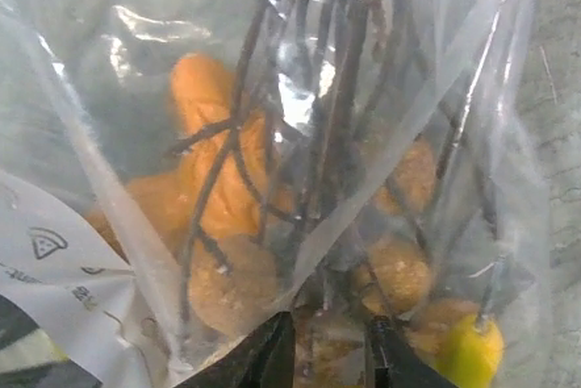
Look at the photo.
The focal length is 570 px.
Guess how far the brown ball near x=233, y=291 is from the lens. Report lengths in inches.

6.4

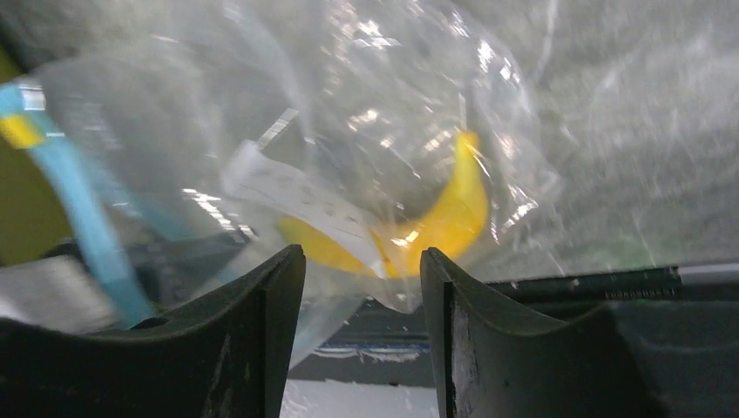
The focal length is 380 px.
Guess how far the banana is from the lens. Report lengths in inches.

9.2

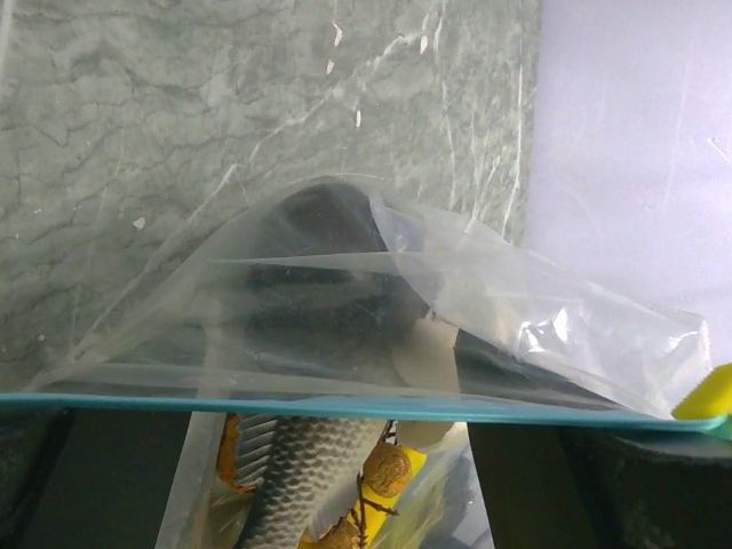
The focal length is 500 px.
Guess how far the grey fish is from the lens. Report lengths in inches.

6.2

